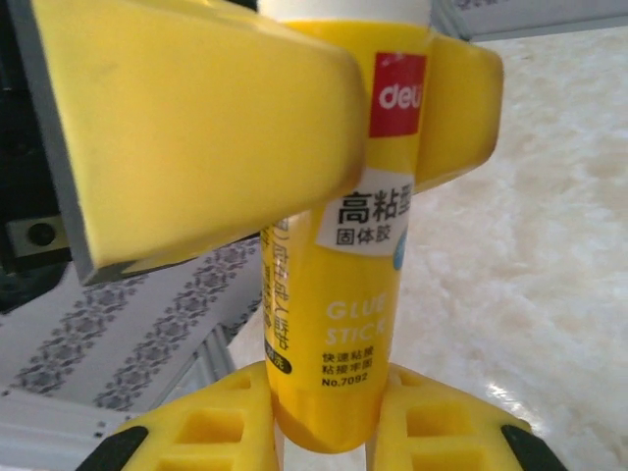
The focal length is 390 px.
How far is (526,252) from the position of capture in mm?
406

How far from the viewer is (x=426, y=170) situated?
0.062 meters

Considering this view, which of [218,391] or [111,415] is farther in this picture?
[111,415]

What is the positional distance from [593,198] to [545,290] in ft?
0.362

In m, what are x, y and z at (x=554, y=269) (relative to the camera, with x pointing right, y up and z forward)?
(0.237, -0.029, 0.376)

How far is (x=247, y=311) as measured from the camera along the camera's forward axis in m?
0.776

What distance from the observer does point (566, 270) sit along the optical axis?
1.209 feet

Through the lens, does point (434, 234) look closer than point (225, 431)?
No

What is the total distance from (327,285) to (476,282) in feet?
1.349

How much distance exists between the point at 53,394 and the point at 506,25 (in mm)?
1011

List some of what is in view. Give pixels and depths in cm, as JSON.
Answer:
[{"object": "yellow Deli glue stick", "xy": [343, 285], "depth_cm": 5.9}]

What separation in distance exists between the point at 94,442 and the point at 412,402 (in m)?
0.400

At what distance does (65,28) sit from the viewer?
40 millimetres

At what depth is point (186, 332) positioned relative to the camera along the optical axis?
735 millimetres

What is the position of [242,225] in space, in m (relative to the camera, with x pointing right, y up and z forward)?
(-0.008, 0.002, 0.046)

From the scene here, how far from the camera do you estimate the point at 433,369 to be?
0.406 metres

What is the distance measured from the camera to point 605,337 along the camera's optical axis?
318 millimetres
